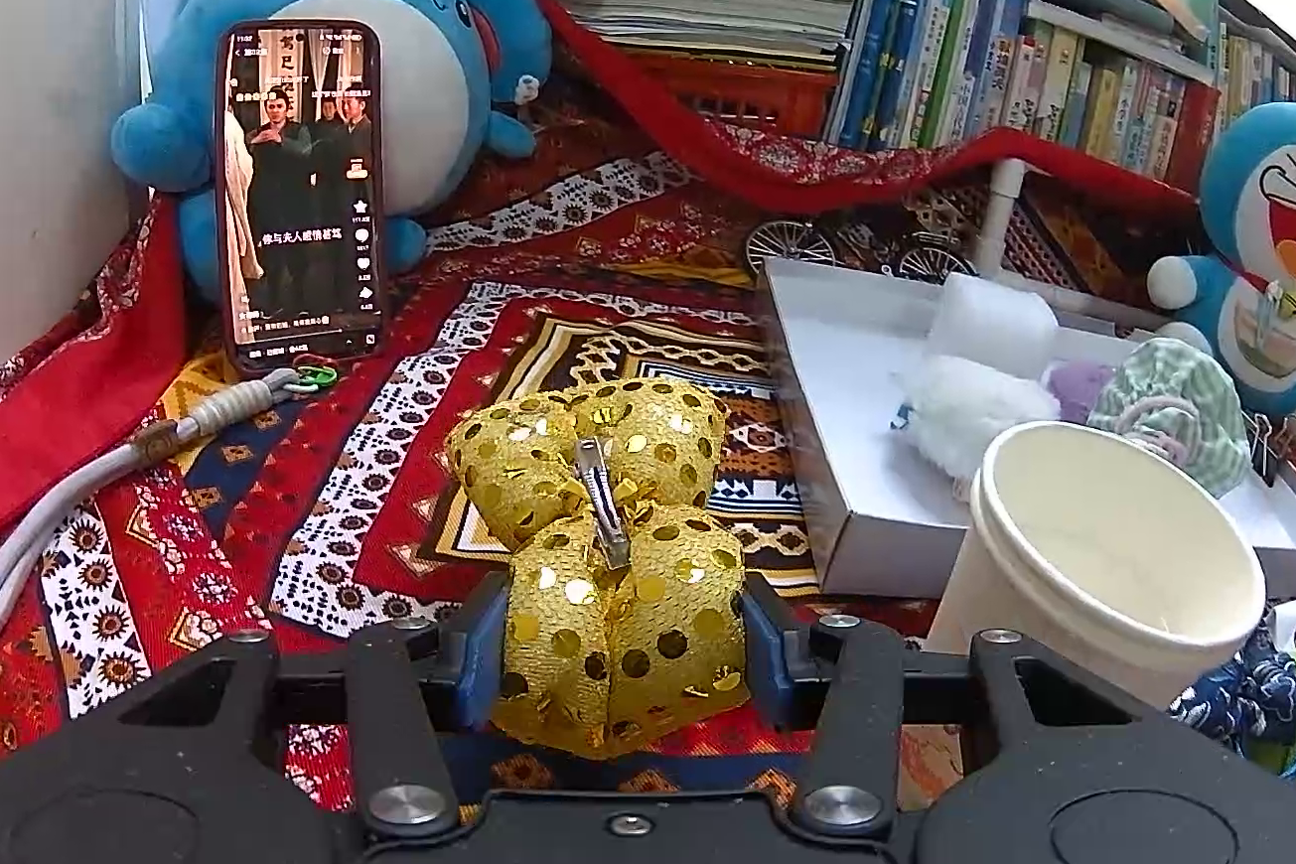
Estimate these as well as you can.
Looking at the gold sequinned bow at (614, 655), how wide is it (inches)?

~1.8 inches.

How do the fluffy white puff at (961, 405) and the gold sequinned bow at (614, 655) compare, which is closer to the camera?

The gold sequinned bow.

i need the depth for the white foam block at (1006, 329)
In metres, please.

~0.328 metres.

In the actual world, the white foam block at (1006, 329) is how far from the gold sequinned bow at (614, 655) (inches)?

~11.1 inches.

